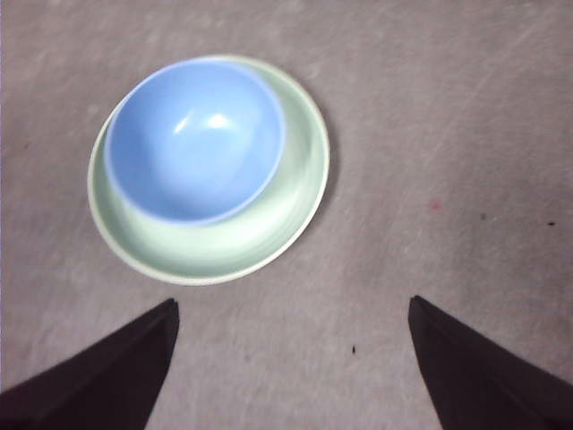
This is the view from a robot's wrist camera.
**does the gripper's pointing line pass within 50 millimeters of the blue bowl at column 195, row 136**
no

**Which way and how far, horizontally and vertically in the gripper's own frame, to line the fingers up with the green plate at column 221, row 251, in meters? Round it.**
left by 0.06 meters and down by 0.08 meters

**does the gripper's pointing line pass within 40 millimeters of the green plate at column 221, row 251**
no

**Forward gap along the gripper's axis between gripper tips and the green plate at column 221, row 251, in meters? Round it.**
0.20 meters

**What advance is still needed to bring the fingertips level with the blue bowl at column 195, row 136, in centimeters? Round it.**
27 centimeters

